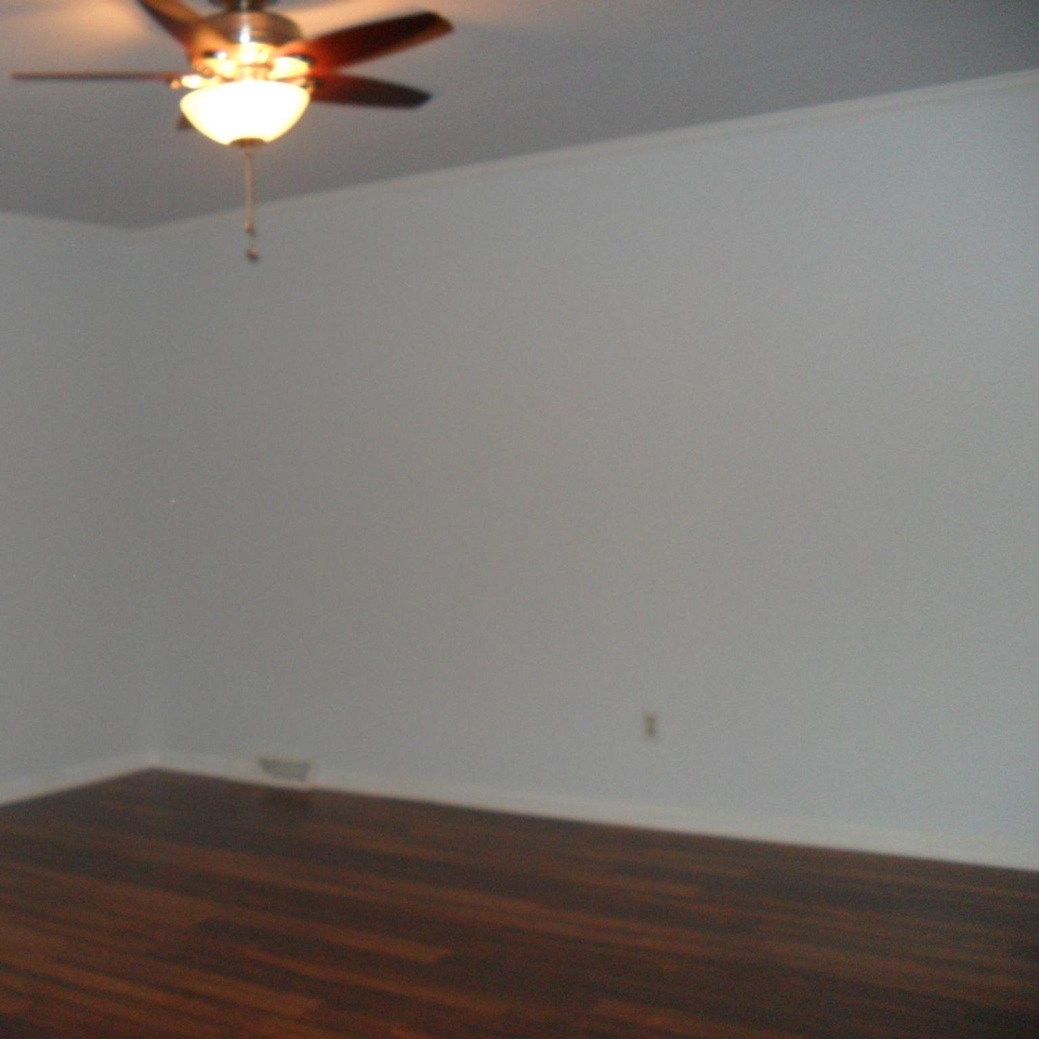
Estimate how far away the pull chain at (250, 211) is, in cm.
316.3
